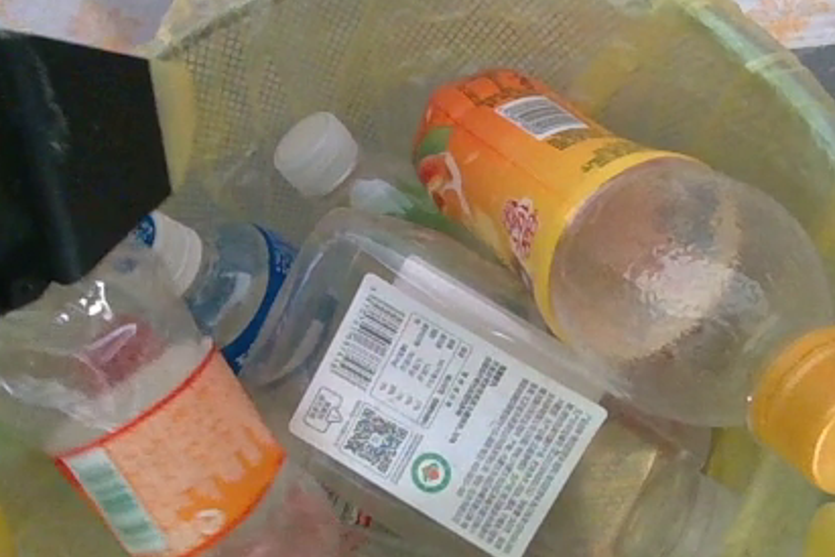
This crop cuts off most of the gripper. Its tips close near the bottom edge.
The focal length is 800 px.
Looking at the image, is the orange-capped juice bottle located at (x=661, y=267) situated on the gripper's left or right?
right
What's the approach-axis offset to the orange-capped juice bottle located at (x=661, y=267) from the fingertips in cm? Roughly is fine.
10 cm
